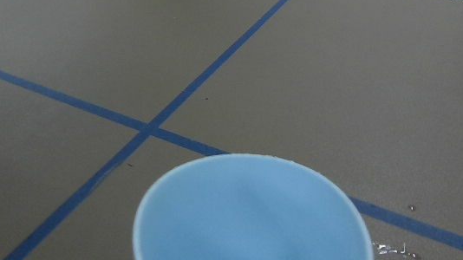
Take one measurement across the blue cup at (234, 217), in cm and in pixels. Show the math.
Actual span ≈ 7.8 cm
Opposite edges: (135, 217), (361, 217)
Apparent span = 361 − 135 = 226 px
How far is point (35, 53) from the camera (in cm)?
43.4
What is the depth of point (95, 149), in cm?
30.3
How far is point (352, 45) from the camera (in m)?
0.428
